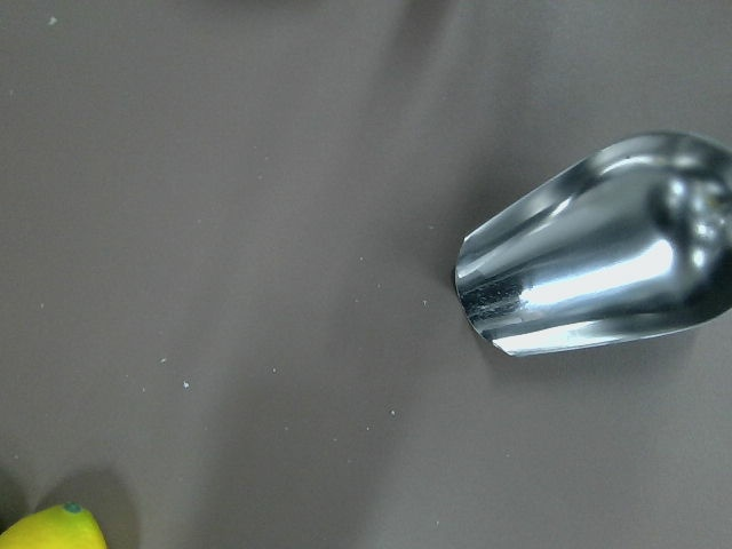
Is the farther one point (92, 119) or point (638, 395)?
point (92, 119)

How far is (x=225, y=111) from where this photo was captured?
0.321 m

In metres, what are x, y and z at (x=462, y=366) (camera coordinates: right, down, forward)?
(0.053, 0.052, 0.292)

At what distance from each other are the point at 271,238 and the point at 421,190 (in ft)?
0.301

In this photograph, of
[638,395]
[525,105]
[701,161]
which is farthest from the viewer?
[525,105]

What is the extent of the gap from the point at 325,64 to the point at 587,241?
18.4 cm

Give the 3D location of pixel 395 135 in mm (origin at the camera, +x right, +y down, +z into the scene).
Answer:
(16, -81, 311)

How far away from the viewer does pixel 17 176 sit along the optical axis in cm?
32.7

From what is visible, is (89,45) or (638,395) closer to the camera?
(638,395)

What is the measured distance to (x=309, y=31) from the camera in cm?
32.4

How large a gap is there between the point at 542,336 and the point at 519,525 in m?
0.101

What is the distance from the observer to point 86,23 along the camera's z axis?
0.336m

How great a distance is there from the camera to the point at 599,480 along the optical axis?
0.279 metres

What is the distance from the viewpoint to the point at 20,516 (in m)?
0.301

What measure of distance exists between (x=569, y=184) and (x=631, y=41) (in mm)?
103

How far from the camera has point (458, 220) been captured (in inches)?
11.91

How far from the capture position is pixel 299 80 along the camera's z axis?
0.320 m

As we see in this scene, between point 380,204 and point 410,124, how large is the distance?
0.167ft

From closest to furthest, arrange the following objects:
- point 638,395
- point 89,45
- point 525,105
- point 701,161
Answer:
1. point 701,161
2. point 638,395
3. point 525,105
4. point 89,45

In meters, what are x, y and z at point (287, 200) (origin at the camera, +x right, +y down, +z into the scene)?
(-0.047, -0.042, 0.311)

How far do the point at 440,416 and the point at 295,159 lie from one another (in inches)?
6.69

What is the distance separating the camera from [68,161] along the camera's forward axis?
325 millimetres
